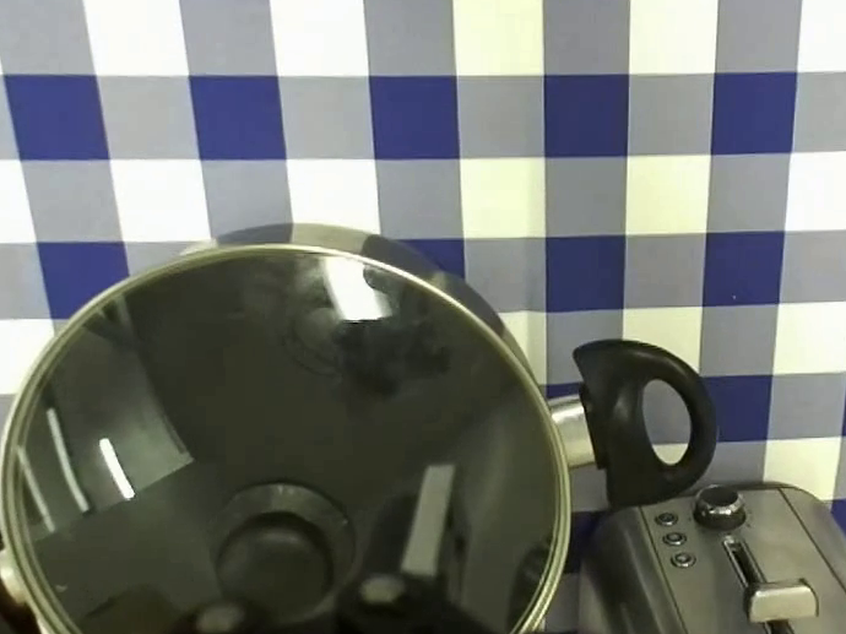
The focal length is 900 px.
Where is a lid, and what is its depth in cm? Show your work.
Position in the image: (248, 400)
Endpoints: (1, 502), (546, 408)
Apparent size = sqrt((546 - 1)^2 + (502 - 408)^2) = 553 px
True size: about 23.1 cm
Depth = focal length * true size / apparent size = 900 * 23.1 / 553 = 37.6 cm
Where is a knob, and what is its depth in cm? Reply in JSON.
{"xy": [716, 510], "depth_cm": 48.0}
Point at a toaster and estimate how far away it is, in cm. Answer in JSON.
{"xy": [738, 614], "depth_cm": 41.4}
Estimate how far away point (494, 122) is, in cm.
44.8
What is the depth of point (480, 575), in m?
0.41
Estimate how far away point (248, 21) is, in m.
0.43
